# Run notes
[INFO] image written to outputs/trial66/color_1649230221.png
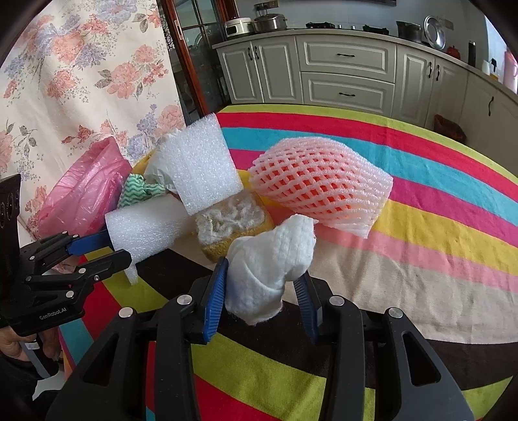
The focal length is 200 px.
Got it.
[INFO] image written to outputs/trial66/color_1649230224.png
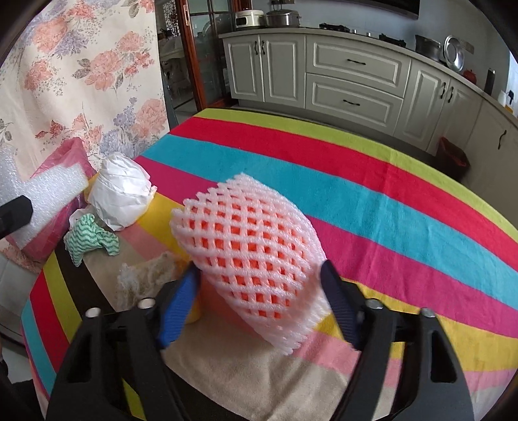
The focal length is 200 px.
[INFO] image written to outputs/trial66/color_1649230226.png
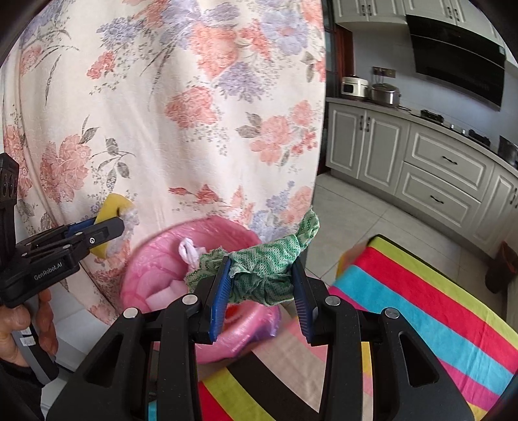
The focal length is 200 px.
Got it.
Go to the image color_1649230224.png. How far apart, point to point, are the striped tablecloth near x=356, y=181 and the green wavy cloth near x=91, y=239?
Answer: 29.6 centimetres
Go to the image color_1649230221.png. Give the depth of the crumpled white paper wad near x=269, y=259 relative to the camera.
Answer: 10.3 centimetres
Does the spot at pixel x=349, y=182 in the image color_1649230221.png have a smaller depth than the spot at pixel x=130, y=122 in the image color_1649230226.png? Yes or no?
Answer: yes
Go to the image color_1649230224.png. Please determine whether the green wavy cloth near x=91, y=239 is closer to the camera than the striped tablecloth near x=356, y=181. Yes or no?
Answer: yes
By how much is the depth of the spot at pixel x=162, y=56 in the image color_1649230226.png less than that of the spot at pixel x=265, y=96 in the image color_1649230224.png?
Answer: 134.3 centimetres
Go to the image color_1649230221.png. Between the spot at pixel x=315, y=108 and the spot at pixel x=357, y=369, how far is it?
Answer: 39.8 centimetres
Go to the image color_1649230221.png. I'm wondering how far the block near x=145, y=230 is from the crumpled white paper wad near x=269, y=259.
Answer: 13.0 centimetres
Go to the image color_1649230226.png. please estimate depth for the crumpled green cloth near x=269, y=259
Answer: 11.3 centimetres
